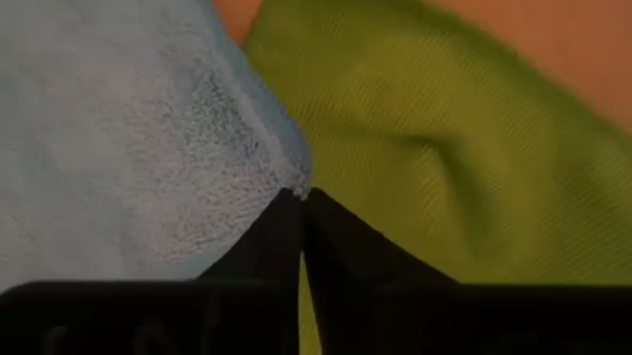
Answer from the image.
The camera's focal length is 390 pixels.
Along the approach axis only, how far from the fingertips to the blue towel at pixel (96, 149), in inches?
2.2

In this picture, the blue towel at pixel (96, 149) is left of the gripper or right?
left

